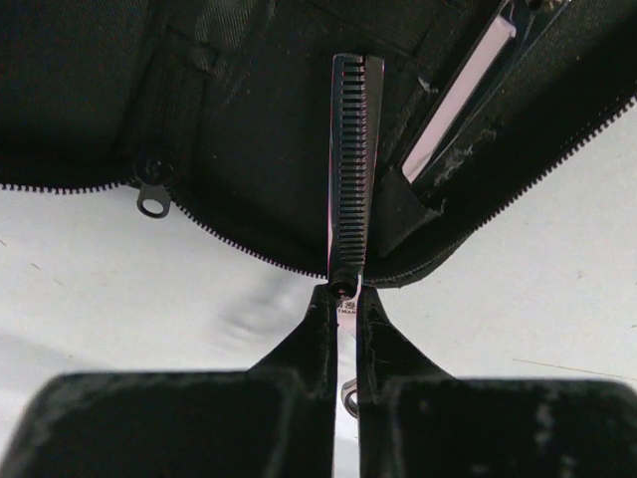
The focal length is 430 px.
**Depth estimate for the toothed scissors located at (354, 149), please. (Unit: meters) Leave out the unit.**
0.11

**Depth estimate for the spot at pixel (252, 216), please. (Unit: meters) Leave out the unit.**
0.14

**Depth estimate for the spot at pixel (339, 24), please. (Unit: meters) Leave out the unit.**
0.10

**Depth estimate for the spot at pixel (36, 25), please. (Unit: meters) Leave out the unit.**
0.10

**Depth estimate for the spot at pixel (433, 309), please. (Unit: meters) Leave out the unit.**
0.17

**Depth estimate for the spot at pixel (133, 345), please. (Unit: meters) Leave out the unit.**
0.23

